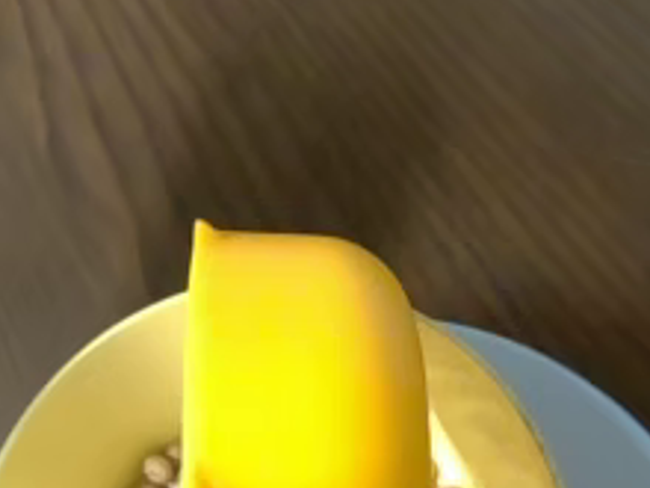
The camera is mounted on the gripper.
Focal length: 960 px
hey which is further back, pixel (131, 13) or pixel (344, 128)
pixel (131, 13)
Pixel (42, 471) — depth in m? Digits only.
0.208
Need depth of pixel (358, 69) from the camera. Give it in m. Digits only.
0.334
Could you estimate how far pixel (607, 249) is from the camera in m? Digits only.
0.284
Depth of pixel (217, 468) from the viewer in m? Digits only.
0.114
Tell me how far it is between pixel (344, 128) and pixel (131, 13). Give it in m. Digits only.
0.108
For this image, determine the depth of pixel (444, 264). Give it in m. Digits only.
0.292
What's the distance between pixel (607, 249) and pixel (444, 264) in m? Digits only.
0.044
